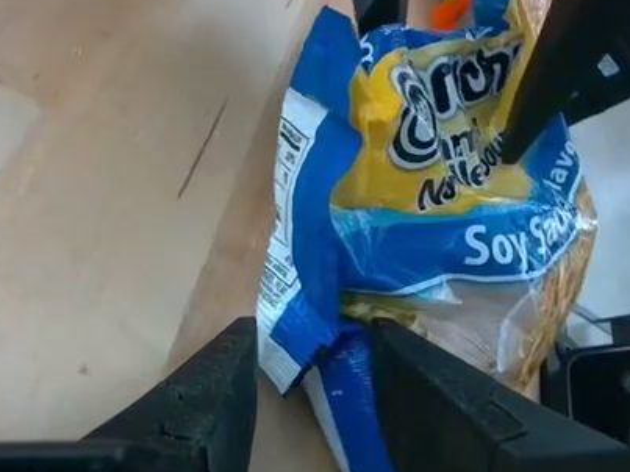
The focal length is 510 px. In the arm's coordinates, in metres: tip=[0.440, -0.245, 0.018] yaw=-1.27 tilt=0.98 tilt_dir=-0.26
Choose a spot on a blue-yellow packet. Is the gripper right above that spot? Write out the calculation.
Blue-yellow packet: pixel (432, 238)
Where the gripper would land: (315, 338)
Error right in the image ≈ 0.012 m
Error up in the image ≈ 0.018 m
Image right, in the arm's axes = (cos(yaw), sin(yaw)) = (cos(-1.27), sin(-1.27)) = (0.296, -0.955)
Image up, in the arm's axes = (-sin(yaw), cos(yaw)) = (0.955, 0.296)
Move = error right × image right + error up × image up = 0.012 × (0.296, -0.955) + 0.018 × (0.955, 0.296) = (0.021, -0.006) m
Target = tip + move = (0.440, -0.245) + (0.021, -0.006) = (0.461, -0.251) m
Length of the move = √(0.021² + (-0.006)²) = 0.022 m
Lined up (within 0.02 m)? 0.022 ≥ 0.02, so no
